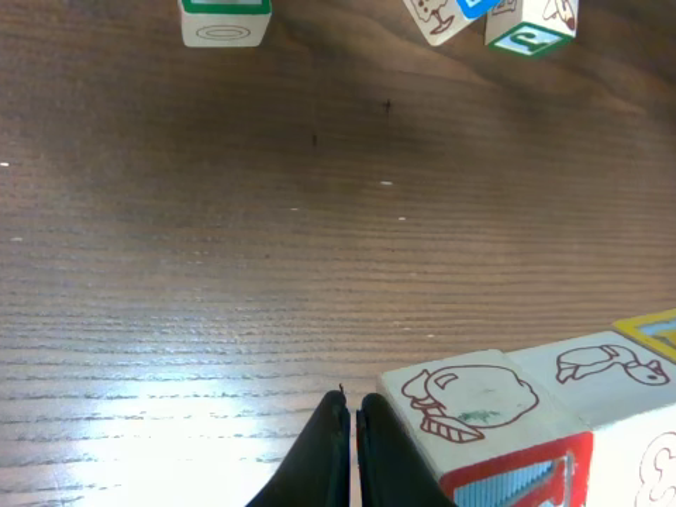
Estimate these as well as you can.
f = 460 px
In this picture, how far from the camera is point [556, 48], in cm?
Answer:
Approximately 23.1 centimetres.
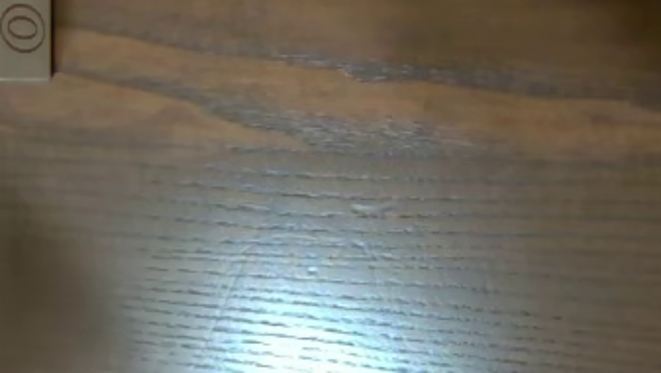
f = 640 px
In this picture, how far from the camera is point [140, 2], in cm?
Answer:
Approximately 19.4 centimetres.
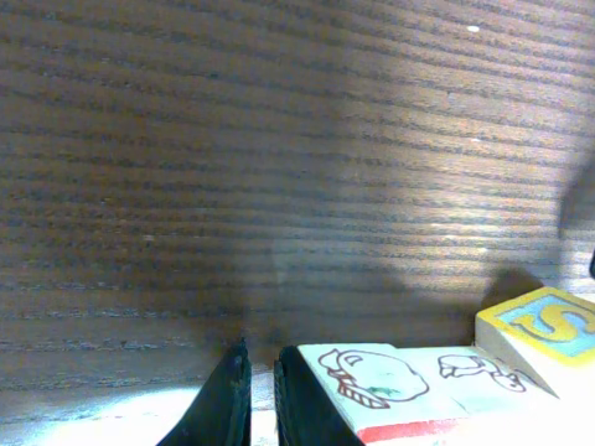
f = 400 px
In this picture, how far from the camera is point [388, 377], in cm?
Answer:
Approximately 9.4 centimetres.
